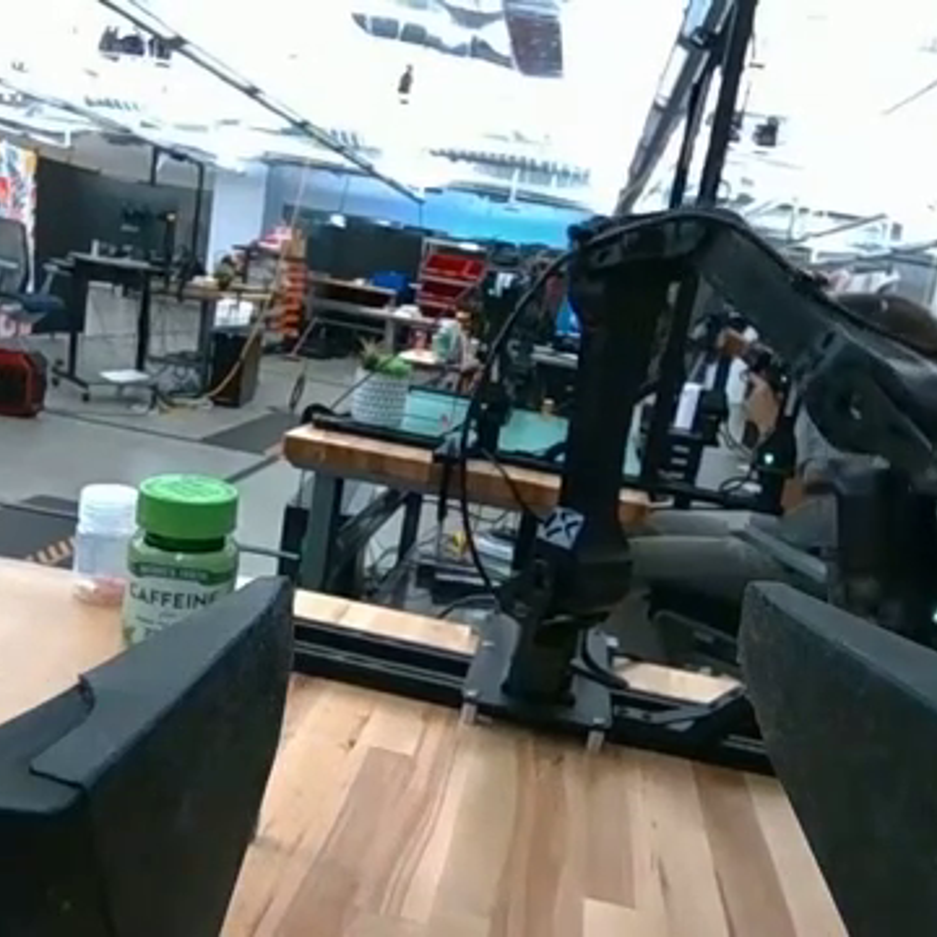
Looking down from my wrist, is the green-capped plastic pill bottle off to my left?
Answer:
yes
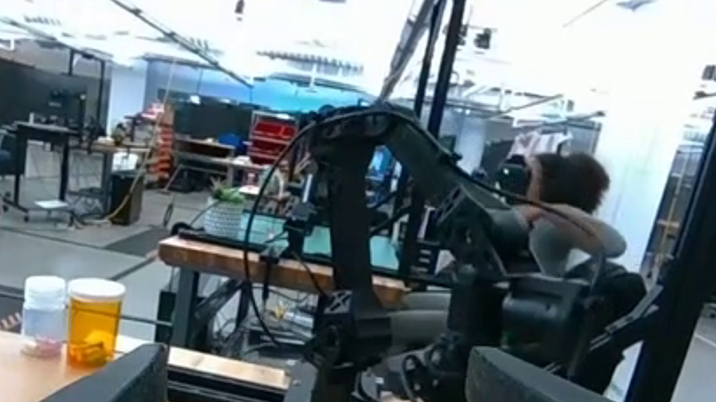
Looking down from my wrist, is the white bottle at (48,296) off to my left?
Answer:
yes
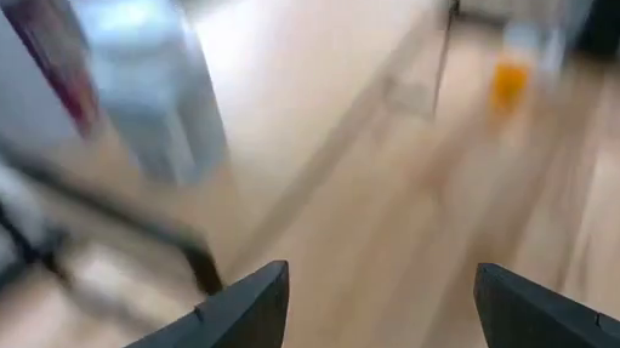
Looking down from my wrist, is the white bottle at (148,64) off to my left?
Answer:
yes
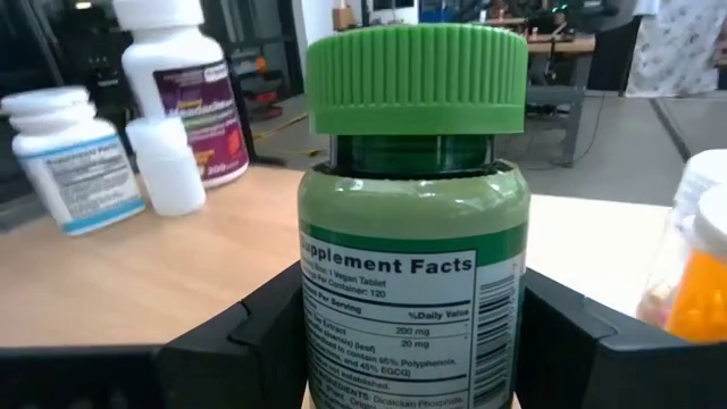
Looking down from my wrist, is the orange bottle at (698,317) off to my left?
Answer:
no
